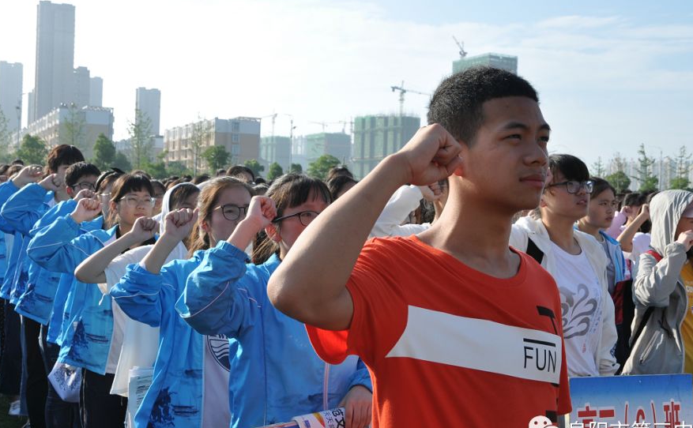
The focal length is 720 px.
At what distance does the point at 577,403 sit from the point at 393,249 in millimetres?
2465

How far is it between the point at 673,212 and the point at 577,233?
147 cm

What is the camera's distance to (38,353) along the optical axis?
20.2 feet

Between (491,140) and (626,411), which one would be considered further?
(626,411)

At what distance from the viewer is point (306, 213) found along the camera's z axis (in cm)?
305

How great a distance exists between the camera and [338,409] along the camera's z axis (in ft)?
9.46

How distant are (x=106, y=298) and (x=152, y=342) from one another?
89 centimetres

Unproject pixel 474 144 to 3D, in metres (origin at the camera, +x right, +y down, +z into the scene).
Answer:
(0.35, -0.19, 1.96)

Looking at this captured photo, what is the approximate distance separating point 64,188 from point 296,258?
5933mm

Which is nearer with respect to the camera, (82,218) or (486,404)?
(486,404)

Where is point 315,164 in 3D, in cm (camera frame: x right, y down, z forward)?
(-210, -336, 4886)

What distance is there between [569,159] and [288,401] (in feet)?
8.24

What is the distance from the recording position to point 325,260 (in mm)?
1585

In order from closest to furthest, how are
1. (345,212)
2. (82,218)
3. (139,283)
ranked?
(345,212), (139,283), (82,218)

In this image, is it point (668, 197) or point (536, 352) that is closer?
point (536, 352)

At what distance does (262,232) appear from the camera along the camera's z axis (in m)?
3.69

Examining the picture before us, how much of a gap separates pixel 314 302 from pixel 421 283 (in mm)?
377

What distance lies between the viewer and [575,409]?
391cm

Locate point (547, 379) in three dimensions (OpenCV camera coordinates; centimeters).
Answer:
(55, 45, 199)

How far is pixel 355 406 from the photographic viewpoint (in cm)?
287

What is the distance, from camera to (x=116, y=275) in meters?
4.23

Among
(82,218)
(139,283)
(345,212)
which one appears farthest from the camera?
(82,218)

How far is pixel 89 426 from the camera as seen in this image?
4.48 m
